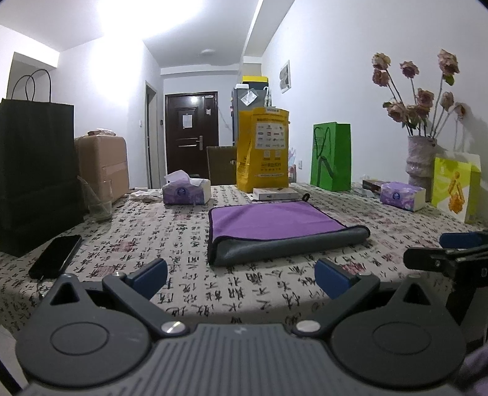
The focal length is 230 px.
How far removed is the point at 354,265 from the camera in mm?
317

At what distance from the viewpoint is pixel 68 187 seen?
467mm

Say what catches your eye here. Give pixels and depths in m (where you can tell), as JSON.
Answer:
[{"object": "folded purple-grey towel", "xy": [280, 232]}, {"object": "phone", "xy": [56, 256], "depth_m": 0.308}]

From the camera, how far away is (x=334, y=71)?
55.86 inches

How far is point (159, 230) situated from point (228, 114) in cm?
474.3

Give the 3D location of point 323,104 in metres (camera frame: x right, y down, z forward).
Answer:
(0.644, -0.753, 1.676)

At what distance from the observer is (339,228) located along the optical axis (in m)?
0.46

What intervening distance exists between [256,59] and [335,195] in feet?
12.43

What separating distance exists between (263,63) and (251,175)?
3484 mm

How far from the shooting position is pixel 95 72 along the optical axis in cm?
243.5

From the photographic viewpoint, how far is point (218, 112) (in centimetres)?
483.6

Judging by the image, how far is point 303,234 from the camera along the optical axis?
44.3 cm

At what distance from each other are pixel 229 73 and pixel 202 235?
5040 mm

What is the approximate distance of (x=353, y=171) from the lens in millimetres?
1381

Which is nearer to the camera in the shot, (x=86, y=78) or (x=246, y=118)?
(x=246, y=118)

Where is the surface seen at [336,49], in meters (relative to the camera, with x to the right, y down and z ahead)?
(0.663, -1.073, 1.314)

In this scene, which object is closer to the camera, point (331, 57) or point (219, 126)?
point (331, 57)

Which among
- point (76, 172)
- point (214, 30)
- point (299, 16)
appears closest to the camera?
point (76, 172)
